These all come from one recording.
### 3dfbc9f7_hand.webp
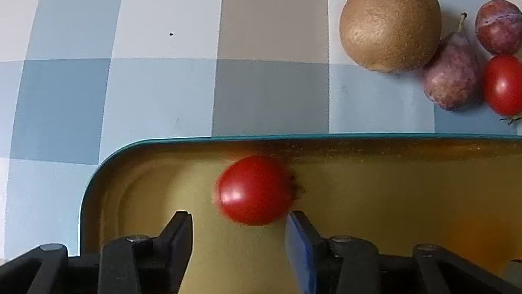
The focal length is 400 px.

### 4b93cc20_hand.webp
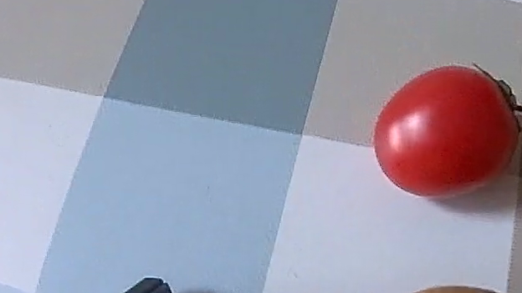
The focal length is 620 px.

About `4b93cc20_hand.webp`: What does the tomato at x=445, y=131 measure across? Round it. 0.04m.
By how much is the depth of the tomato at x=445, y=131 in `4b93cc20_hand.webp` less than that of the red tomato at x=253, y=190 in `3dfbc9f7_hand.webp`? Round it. 0.03m.
